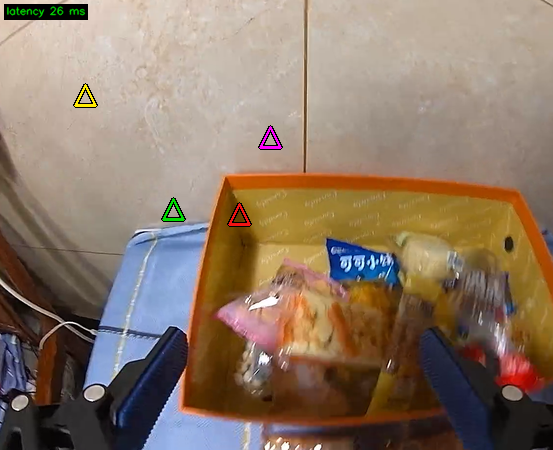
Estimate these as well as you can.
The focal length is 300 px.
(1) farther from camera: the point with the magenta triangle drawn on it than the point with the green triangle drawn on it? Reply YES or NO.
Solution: NO
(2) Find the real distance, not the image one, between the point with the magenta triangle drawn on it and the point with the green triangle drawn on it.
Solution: 166 millimeters
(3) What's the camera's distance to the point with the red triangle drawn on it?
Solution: 326 millimeters
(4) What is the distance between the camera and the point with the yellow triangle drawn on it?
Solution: 237 millimeters
